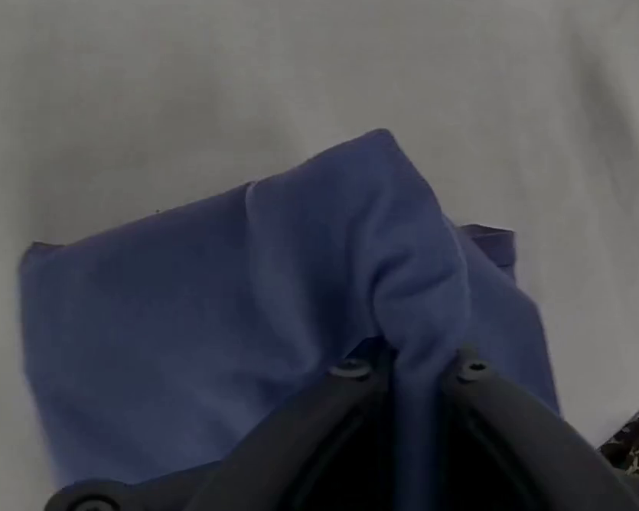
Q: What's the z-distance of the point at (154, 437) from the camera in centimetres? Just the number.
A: 17.2
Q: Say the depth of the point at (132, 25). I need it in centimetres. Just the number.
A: 23.1
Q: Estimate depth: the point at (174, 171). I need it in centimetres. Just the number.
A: 22.8
